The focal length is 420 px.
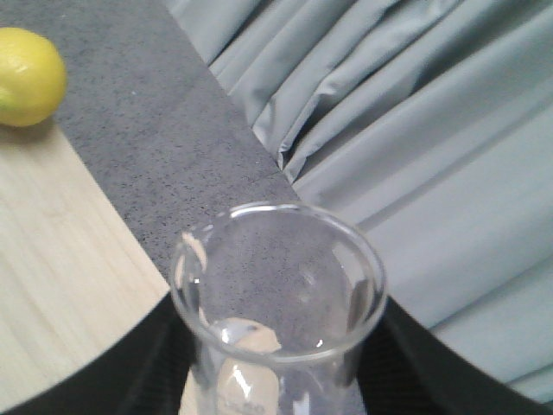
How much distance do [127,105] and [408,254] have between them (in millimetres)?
429

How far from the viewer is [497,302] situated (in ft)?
1.936

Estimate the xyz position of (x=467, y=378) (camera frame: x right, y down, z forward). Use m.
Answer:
(0.032, 0.031, 0.073)

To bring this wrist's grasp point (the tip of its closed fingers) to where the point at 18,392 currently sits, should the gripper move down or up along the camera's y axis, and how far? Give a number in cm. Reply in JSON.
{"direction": "down", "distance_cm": 7.6}

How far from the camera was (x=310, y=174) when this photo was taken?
63.8cm

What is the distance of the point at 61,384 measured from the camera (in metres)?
0.070

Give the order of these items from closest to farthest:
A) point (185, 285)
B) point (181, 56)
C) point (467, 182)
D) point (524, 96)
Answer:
point (185, 285) < point (524, 96) < point (467, 182) < point (181, 56)

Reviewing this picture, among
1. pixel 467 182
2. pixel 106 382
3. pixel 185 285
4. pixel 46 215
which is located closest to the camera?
pixel 106 382

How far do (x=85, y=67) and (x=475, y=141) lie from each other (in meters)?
0.489

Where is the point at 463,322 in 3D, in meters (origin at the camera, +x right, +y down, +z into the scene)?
(0.264, 0.179, 0.612)

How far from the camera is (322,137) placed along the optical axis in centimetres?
60.3

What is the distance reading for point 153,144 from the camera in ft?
1.545

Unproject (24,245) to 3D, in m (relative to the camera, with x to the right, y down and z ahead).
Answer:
(-0.171, 0.031, 0.286)

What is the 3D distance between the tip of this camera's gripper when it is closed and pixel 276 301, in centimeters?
0.9

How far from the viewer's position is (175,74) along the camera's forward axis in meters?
0.591

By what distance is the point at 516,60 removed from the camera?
49.7 centimetres

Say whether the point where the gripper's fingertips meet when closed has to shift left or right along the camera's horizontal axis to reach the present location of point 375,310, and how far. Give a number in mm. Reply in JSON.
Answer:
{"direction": "right", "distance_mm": 21}

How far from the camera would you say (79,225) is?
324 millimetres

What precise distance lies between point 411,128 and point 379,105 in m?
0.052

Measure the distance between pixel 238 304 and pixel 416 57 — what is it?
487mm

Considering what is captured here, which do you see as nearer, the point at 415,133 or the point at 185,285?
the point at 185,285

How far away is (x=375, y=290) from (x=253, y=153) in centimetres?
53.0

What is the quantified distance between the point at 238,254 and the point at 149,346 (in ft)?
0.117

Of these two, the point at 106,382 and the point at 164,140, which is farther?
the point at 164,140

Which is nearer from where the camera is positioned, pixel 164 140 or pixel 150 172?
pixel 150 172

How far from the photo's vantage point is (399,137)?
1.879 feet

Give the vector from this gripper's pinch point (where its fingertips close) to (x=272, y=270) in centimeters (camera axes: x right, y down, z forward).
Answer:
(-0.3, -1.2, 0.1)
